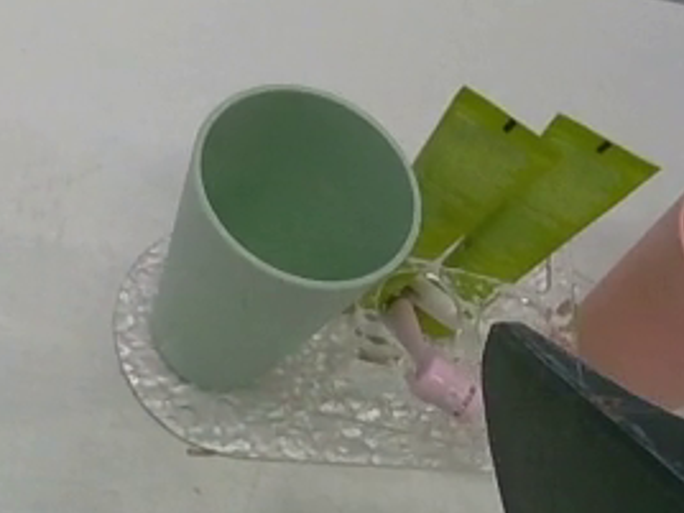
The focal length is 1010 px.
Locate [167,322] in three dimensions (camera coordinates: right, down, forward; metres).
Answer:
(-0.075, 0.028, 0.424)

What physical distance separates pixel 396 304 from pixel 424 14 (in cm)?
24.4

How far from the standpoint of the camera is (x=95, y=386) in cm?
43.3

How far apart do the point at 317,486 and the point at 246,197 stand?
5.23 inches

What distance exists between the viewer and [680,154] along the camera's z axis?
653mm

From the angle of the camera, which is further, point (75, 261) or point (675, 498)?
point (75, 261)

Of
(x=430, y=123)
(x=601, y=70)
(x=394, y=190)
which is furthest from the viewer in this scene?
(x=601, y=70)

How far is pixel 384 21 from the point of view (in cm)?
61.2

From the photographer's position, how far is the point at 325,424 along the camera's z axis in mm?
465

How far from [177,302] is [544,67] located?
0.340 meters

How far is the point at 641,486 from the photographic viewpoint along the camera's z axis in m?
0.091

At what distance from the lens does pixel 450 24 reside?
0.634m

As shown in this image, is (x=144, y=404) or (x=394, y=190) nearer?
(x=394, y=190)

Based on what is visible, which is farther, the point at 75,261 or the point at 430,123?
the point at 430,123

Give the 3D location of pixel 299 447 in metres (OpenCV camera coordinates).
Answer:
(-0.020, 0.086, 0.455)

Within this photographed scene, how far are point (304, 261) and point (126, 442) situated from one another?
4.34 inches

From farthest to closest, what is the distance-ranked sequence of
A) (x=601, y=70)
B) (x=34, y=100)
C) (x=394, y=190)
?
1. (x=601, y=70)
2. (x=34, y=100)
3. (x=394, y=190)

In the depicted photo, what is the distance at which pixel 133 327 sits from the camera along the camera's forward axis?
0.451m

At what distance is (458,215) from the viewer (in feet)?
1.370

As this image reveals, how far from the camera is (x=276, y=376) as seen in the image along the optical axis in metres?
0.466

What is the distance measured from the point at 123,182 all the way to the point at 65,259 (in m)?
0.053

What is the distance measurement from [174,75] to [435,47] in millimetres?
173

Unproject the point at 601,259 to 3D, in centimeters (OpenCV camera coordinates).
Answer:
(14.5, 0.1, 58.3)
